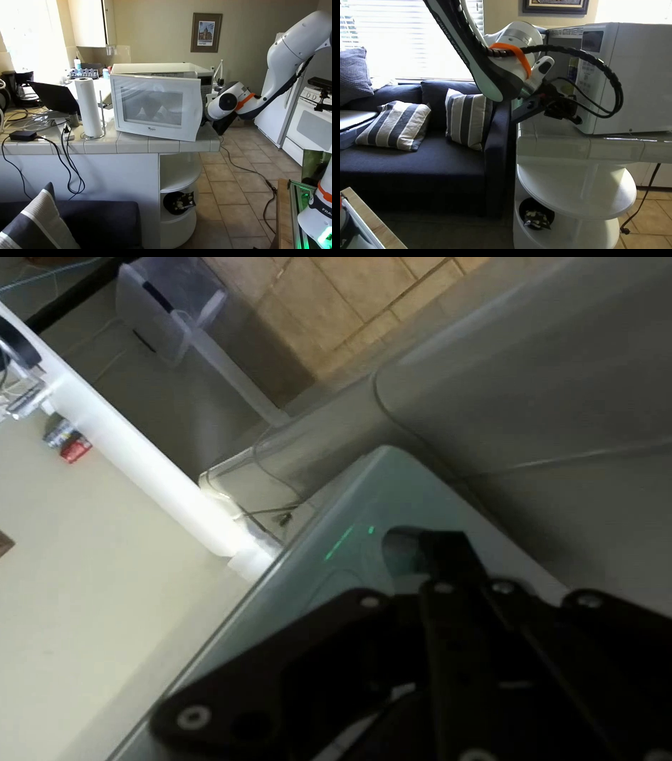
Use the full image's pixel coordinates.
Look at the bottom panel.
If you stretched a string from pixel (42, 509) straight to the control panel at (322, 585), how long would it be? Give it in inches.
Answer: 98.6in
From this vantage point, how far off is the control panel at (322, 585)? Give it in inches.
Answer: 6.3in
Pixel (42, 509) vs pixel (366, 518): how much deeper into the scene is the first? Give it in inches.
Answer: 84.4in
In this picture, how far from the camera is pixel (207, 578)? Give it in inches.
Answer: 102.8in
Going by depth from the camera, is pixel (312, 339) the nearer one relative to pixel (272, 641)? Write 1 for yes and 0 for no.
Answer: 0
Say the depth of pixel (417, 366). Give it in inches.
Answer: 6.6in
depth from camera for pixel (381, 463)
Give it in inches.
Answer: 7.0in
